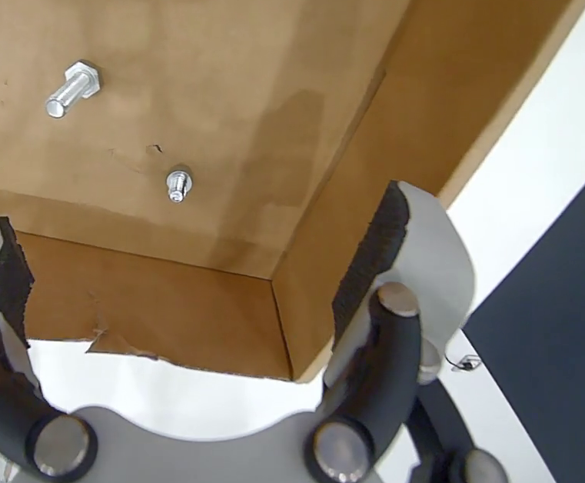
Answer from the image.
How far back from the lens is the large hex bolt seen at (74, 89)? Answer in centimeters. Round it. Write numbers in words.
Twelve centimetres
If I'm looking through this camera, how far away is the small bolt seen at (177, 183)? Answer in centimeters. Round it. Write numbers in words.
Sixteen centimetres
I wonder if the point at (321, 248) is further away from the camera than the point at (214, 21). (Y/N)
Y
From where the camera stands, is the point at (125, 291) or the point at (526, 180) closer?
The point at (125, 291)
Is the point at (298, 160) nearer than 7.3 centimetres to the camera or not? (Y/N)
N
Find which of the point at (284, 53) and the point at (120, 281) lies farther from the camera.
The point at (120, 281)
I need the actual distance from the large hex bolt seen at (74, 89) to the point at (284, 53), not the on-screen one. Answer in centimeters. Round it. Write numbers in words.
Eight centimetres
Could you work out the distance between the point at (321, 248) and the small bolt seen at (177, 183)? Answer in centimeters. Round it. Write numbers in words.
Seven centimetres
